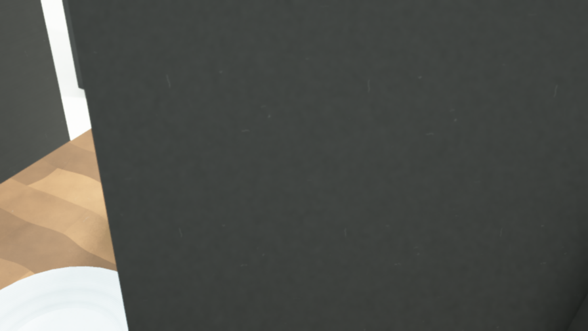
**i need the depth for the spot at pixel (386,282)
Report lengths in inches. Digits only.**
11.8

**how far away is the spot at pixel (100,320) from the camera in this shot
Report lengths in inches. Digits only.**
18.9

**Tell me how much more distant the spot at pixel (111,281) is than the spot at pixel (189,102). Report lengths in inches. Digits only.**
10.9

